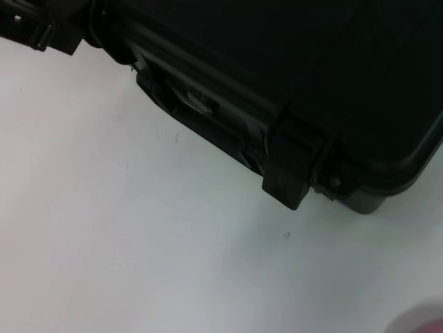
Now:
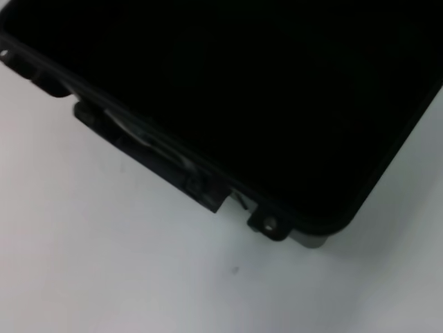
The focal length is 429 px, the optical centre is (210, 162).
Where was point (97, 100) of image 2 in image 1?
[164, 66]
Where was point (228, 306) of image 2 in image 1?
[280, 269]
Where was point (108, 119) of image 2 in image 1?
[168, 87]
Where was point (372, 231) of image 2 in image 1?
[425, 200]
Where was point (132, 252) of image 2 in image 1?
[187, 217]
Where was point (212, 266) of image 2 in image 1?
[265, 231]
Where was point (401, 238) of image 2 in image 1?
out of view
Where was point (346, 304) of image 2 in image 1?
[397, 269]
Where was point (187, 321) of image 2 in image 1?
[241, 281]
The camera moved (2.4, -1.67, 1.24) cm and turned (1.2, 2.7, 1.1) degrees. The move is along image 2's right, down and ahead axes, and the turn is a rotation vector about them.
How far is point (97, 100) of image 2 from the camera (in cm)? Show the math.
In image 1: (164, 66)
Lens distortion: small
Without the rotation = (164, 66) rotated by (-1.2, -2.7, -1.1) degrees = (142, 76)
Parallax in x = 142 - 97 = 45 px
Pixels from centre = 142 - 210 = -68 px
Depth = (focal length * move right - pixels from centre * move ahead) / parallax = (429 * 2.4 - (-68) * 1.24) / 45 = (1029.6 - (-84.32)) / 45 = 1113.92 / 45 = 24.8 cm
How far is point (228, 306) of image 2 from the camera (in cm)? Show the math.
In image 1: (280, 269)
Lens distortion: small
Without the rotation = (280, 269) rotated by (-1.2, -2.7, -1.1) degrees = (262, 277)
Parallax in x = 262 - 228 = 34 px
Pixels from centre = 262 - 210 = 52 px
Depth = (focal length * move right - pixels from centre * move ahead) / parallax = (429 * 2.4 - 52 * 1.24) / 34 = (1029.6 - 64.48) / 34 = 965.12 / 34 = 28.4 cm
